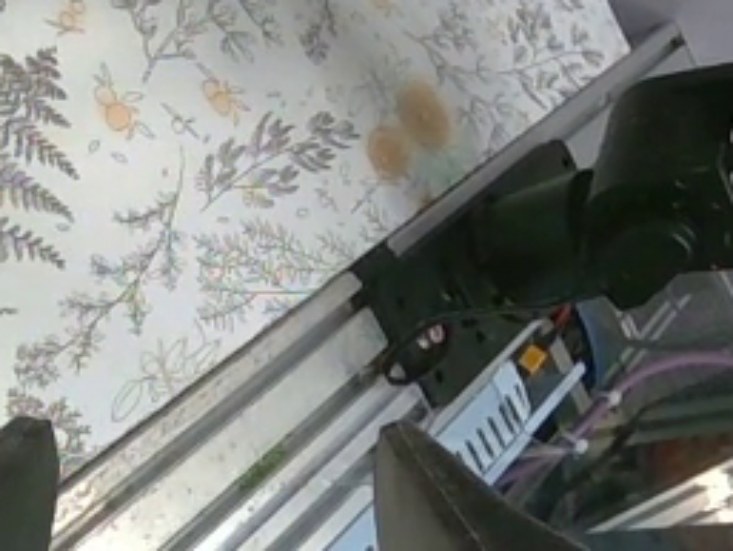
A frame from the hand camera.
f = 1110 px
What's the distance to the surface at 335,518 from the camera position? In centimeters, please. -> Its depth is about 47.4cm.
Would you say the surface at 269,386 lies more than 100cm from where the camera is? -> No.
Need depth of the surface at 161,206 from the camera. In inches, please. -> It's about 17.7in away.
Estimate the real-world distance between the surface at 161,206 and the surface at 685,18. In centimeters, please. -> Roughly 49.3cm.
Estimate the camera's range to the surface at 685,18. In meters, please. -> It's 0.806m away.
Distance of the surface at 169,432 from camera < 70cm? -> Yes.
